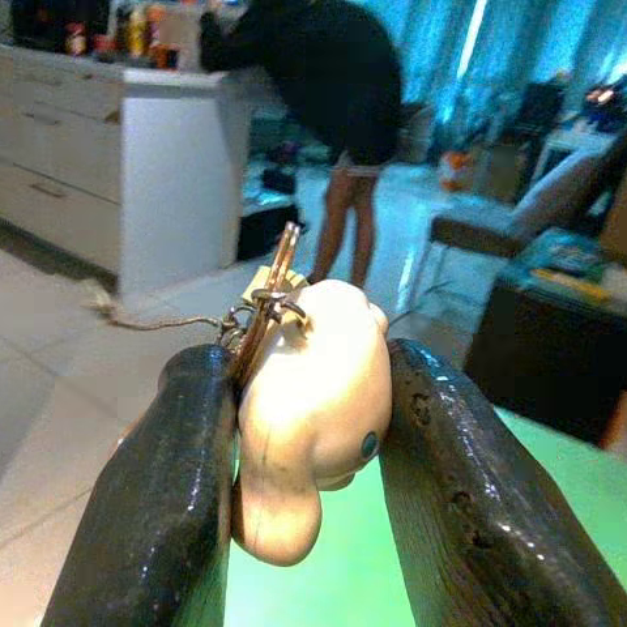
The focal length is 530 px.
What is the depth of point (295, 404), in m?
0.074
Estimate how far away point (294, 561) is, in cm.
7.8
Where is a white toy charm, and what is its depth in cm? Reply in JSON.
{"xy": [314, 414], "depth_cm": 7.4}
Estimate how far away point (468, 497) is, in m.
0.061
